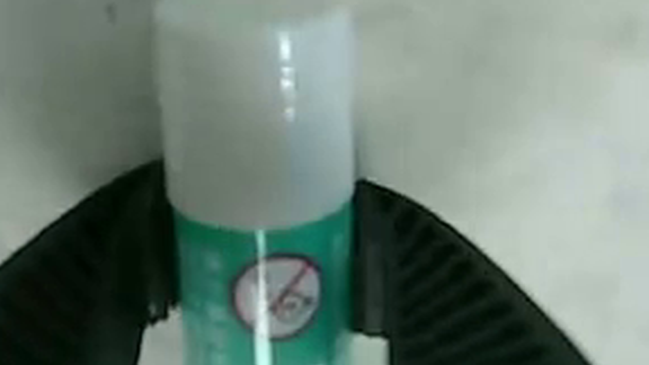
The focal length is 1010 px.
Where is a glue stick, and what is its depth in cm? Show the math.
Position in the image: (255, 104)
Opposite edges: (180, 281), (347, 279)
Span in the image = sqrt((347 - 180)**2 + (281 - 279)**2) = 167 px
True span ~ 2.0 cm
Distance from the camera = focal length * true span / span in the image = 1010 * 2.0 / 167 = 12.1 cm
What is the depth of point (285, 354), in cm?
12.0
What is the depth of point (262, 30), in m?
0.109
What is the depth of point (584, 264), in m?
0.147
